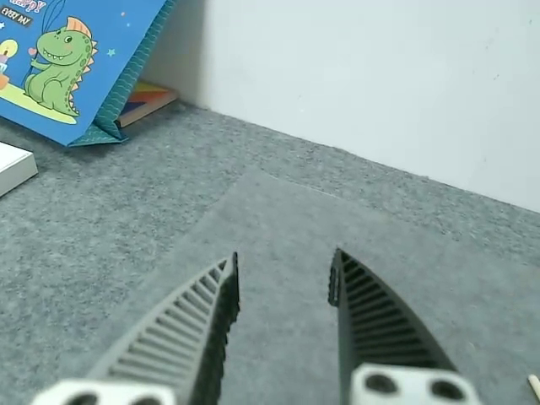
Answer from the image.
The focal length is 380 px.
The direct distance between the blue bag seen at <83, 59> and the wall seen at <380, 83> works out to 311mm.
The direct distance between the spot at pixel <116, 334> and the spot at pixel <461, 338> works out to 240mm.
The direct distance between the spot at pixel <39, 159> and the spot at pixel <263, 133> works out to 249mm.
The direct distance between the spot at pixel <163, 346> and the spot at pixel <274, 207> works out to 284mm.
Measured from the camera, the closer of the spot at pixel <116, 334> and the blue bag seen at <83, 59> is the spot at pixel <116, 334>.
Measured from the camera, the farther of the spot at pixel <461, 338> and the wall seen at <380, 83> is the wall seen at <380, 83>.
